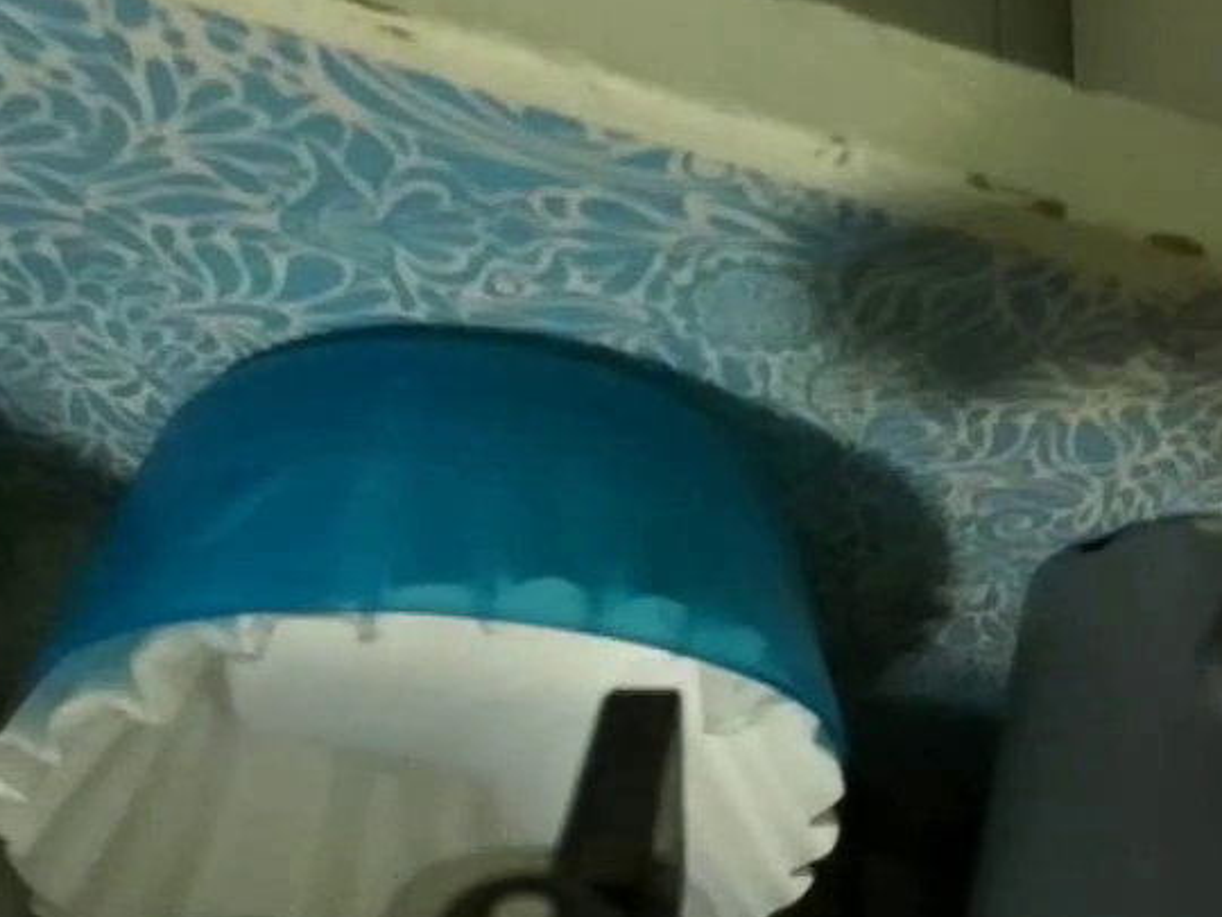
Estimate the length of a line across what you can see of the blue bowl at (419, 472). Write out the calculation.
Actual size ≈ 9.3 cm
Edge pixels: (130, 491), (795, 552)
Size in pixels = √((795 − 130)² + (552 − 491)²) = 668 px
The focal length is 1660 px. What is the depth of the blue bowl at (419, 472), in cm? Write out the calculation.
Depth = focal length × actual size ÷ size in pixels = 1660 × 9.3 ÷ 668 = 23.1 cm
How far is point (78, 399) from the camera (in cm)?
25.3
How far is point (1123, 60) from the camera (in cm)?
53.0
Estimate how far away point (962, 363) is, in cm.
23.9
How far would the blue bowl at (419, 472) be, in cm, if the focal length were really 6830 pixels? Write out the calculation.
Depth = focal length × actual size ÷ size in pixels = 6830 × 9.3 ÷ 668 = 95.1 cm
